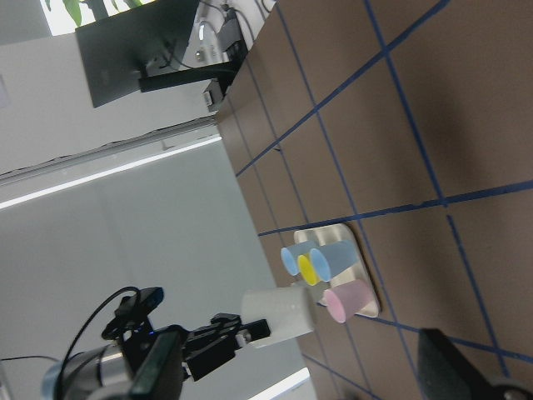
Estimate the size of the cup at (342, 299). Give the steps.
Physical span: about 10.3 cm
Opposite edges: (328, 310), (366, 282)
Span in the image = sqrt((366 - 328)^2 + (310 - 282)^2) = 47 px
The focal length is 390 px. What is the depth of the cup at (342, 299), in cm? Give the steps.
Distance = focal length * physical span / span in the image = 390 * 10.3 / 47 = 85.5 cm
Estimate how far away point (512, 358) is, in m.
0.55
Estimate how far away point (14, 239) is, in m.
1.86
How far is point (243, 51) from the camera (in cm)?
107.6
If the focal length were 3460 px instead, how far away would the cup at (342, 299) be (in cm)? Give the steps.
Distance = focal length * physical span / span in the image = 3460 * 10.3 / 47 = 758.3 cm
